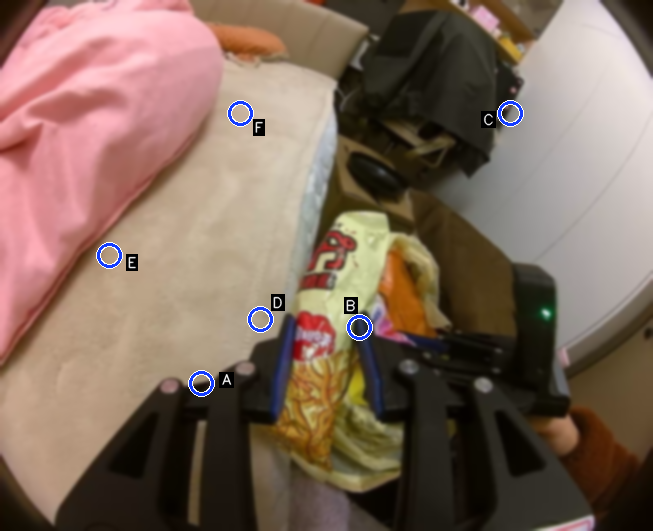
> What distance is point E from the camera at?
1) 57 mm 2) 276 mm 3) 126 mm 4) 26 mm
3
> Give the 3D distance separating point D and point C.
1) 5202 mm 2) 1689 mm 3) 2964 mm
2
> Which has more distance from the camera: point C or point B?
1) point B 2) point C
2
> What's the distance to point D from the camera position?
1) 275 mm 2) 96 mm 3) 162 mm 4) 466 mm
3
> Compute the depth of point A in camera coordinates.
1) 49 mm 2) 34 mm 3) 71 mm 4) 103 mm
3
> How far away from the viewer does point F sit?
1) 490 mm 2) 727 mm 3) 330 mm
3
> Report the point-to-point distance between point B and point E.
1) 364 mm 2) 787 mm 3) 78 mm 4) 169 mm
4
